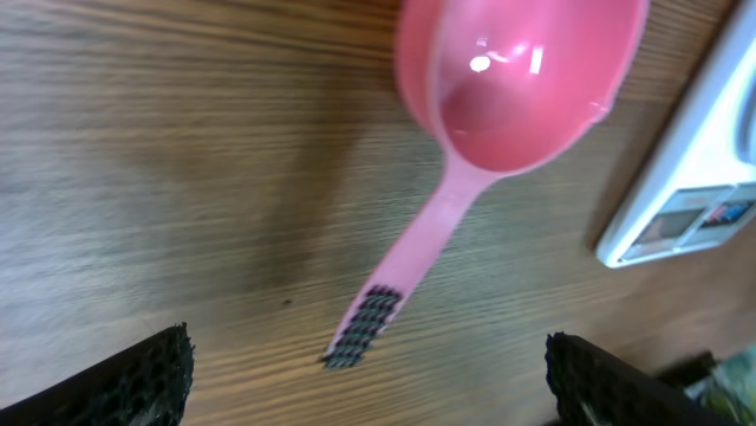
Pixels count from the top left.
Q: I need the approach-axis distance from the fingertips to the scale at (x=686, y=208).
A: 5.3in.
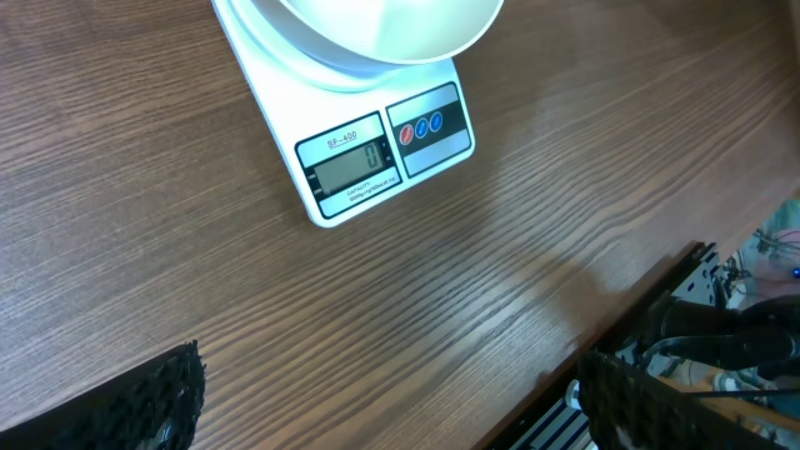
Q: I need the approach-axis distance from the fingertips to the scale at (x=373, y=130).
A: 8.4in.
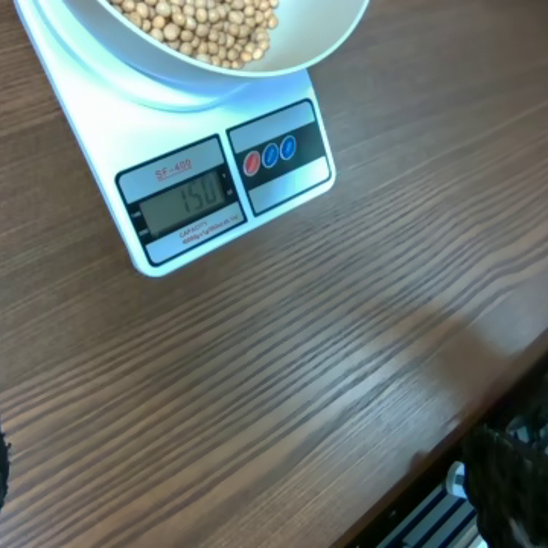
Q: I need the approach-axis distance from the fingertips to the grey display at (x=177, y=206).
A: 7.6in.
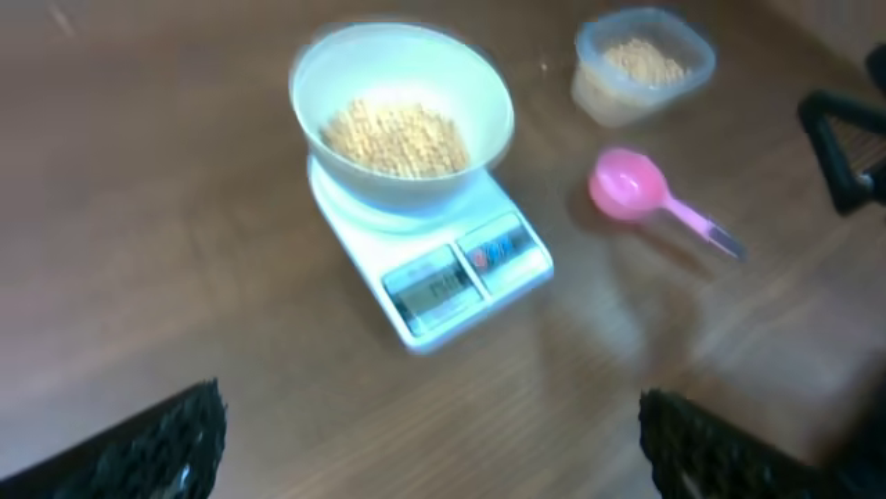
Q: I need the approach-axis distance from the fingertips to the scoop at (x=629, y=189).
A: 14.5in.
